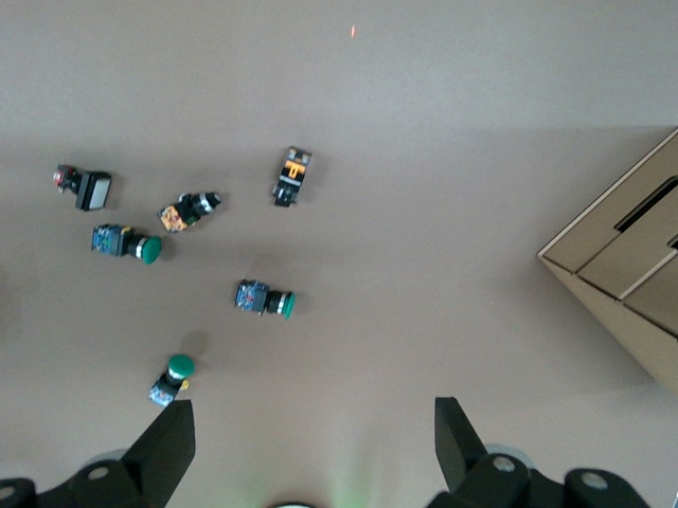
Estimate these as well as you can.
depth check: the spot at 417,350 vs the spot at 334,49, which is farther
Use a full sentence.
Of the spot at 417,350 and the spot at 334,49, the more remote from the camera is the spot at 417,350.

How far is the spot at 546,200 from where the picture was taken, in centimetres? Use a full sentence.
Judging by eye, the spot at 546,200 is 55.5cm from the camera.

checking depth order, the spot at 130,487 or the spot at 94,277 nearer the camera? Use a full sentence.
Comparing how far the spot at 130,487 and the spot at 94,277 are from the camera, the nearer is the spot at 130,487.

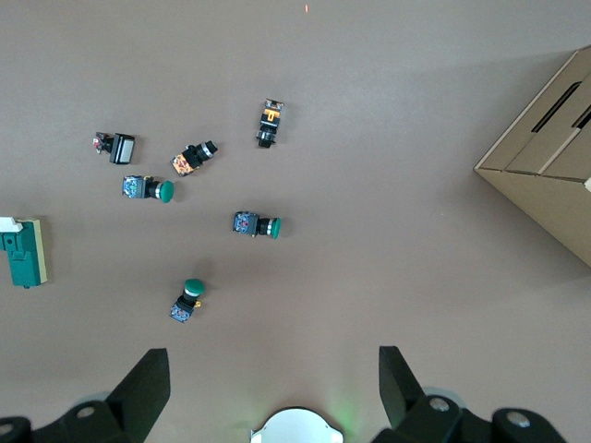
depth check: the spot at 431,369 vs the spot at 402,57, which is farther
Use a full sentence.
Of the spot at 431,369 and the spot at 402,57, the more remote from the camera is the spot at 431,369.

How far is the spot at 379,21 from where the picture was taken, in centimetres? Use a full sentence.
Judging by eye, the spot at 379,21 is 56.8cm from the camera.

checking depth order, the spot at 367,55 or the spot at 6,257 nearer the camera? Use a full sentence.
Comparing how far the spot at 367,55 and the spot at 6,257 are from the camera, the nearer is the spot at 367,55.

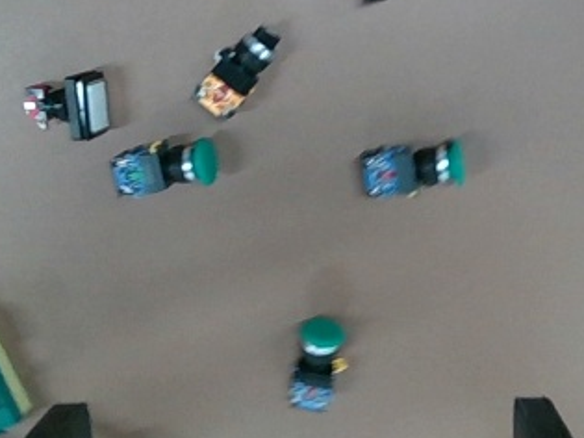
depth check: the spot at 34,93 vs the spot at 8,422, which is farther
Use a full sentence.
Of the spot at 34,93 and the spot at 8,422, the more remote from the camera is the spot at 8,422.

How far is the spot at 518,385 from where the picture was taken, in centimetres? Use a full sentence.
Judging by eye, the spot at 518,385 is 64.4cm from the camera.

